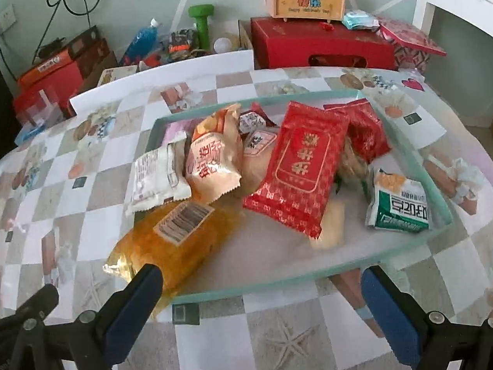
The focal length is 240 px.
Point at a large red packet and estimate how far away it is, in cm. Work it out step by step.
Position in the image: (297, 175)
Edges: (272, 151), (333, 179)
Size in the image = √((333 − 272)² + (179 − 151)²) = 67 px
Physical size ≈ 5.2 cm
Distance = focal length × physical size ÷ size in the image = 240 × 5.2 ÷ 67 = 18.6 cm
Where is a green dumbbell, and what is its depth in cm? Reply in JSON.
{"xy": [201, 23], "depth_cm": 51.3}
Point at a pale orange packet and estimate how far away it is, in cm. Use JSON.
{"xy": [213, 163], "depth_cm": 18.4}
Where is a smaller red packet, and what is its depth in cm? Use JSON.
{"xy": [366, 132], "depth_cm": 22.6}
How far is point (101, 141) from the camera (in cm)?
31.0
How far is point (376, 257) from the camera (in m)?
0.181
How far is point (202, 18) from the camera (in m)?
0.502
